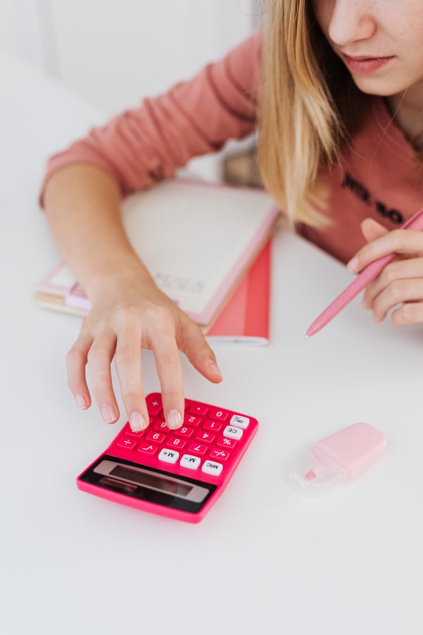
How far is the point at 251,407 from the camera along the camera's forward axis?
50 centimetres

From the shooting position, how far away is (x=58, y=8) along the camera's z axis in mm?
1803

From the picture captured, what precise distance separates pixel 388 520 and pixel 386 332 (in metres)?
0.22

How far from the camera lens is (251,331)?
0.58 metres

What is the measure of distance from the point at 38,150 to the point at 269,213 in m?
0.40

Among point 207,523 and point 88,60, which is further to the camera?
point 88,60

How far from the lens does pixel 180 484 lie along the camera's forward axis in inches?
16.5

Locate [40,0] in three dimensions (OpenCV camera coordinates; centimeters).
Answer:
(-48, -90, 175)

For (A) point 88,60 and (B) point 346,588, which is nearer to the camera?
(B) point 346,588

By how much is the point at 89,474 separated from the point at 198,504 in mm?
81

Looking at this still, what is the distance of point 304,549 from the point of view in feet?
1.27

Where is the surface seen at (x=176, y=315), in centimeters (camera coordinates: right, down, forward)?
(-3, 0, 54)

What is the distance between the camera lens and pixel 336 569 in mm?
375

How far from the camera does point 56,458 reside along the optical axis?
457 mm

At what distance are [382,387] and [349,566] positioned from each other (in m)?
0.18

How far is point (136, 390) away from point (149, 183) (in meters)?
0.42

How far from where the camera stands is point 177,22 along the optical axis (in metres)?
1.95

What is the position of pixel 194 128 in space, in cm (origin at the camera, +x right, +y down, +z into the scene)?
(-2, -26, 83)

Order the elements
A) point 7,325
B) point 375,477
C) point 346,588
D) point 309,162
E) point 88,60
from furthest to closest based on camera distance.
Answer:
point 88,60 → point 309,162 → point 7,325 → point 375,477 → point 346,588

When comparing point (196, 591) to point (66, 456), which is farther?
point (66, 456)

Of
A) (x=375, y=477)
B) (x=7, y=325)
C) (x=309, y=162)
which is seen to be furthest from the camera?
(x=309, y=162)

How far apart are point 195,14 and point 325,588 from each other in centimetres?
192

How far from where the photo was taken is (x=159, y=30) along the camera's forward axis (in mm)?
1949
